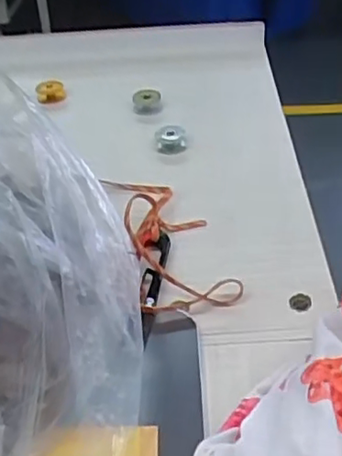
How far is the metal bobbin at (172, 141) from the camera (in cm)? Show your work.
Edges: (154, 139), (186, 139)
Physical size ≈ 2.5 cm
Size in pixels = 186 − 154 = 32 px
Focal length ≈ 630 px
Depth = focal length × physical size ÷ size in pixels = 630 × 2.5 ÷ 32 = 49.2 cm
